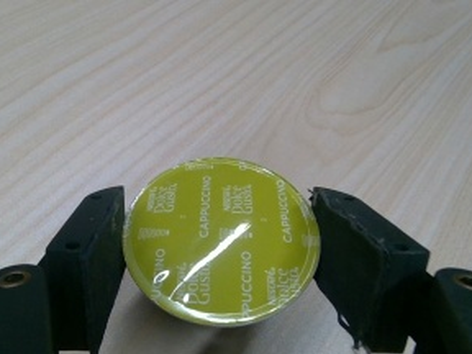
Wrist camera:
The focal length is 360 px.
[request] Grasp planning: width of the yellow-green Dolce Gusto cappuccino capsule?
A) 3 centimetres
B) 8 centimetres
C) 5 centimetres
[reply] C)
